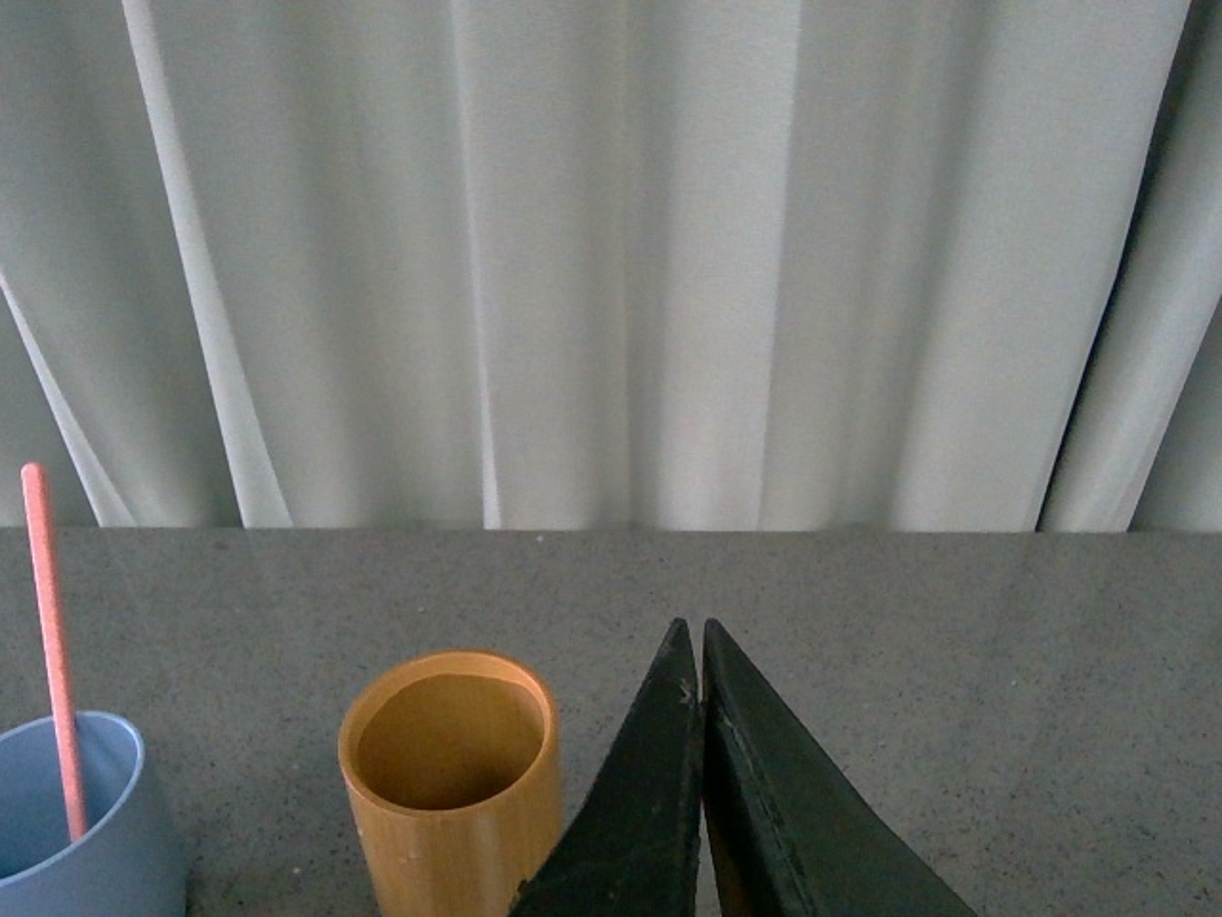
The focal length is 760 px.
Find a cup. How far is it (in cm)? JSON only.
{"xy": [119, 858], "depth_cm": 28.9}
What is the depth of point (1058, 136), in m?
0.474
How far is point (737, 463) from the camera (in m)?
0.590
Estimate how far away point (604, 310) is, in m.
0.546
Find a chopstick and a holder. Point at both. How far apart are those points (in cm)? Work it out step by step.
Chopstick: pixel (54, 648), depth: about 31.3 cm
Holder: pixel (451, 782), depth: about 34.0 cm
Offset in the image plane: about 17.3 cm
Depth offset = 34.0 - 31.3 = 2.7 cm
Distance = sqrt(offset in the image plane^2 + depth offset^2) = sqrt(17.3^2 + 2.7^2) = 17.5 cm
